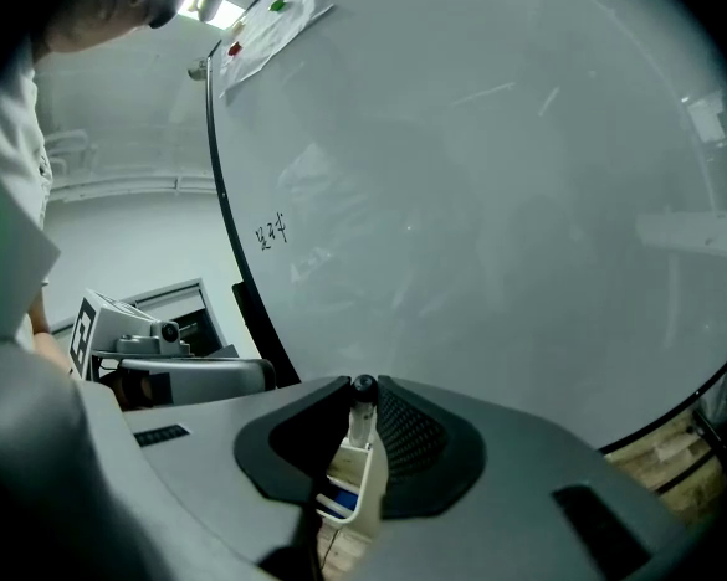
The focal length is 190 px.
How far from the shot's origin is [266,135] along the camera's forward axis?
0.147m

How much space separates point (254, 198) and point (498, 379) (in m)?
0.282

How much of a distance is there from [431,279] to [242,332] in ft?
7.465

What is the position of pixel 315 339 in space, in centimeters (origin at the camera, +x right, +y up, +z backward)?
(-4.9, -5.0, -18.5)

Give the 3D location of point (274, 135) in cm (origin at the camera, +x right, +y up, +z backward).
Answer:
(-8.9, 15.2, -14.3)

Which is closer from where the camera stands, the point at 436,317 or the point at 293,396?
the point at 293,396

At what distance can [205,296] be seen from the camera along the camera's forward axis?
169.5 centimetres

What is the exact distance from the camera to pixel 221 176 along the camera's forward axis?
0.193 meters

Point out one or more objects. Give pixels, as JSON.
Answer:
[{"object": "glass", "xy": [492, 220]}, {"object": "white marker", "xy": [361, 422]}]

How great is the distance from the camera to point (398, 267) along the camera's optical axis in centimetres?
12.9

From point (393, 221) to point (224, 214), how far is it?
22.6cm

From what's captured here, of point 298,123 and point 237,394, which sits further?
point 298,123

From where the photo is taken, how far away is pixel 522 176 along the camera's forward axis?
0.079 meters

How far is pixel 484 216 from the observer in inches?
3.80

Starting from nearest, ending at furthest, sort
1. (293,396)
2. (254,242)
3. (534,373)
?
(293,396), (534,373), (254,242)

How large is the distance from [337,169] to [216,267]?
93.37 inches

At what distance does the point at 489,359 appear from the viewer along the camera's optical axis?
4.58 inches

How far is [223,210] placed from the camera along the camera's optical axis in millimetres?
204
